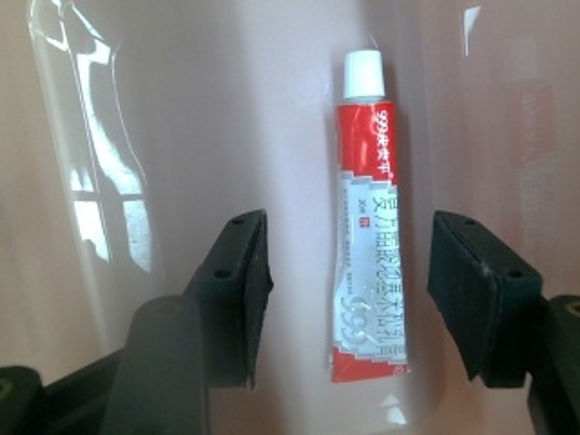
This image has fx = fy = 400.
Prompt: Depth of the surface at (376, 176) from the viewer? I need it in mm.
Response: 140 mm

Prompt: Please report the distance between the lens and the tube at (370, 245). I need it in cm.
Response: 14.6 cm

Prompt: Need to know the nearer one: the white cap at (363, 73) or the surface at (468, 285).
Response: the surface at (468, 285)

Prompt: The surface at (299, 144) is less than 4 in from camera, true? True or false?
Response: false

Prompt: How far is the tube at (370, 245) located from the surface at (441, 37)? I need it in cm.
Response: 8.6 cm

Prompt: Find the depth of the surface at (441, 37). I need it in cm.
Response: 14.9 cm

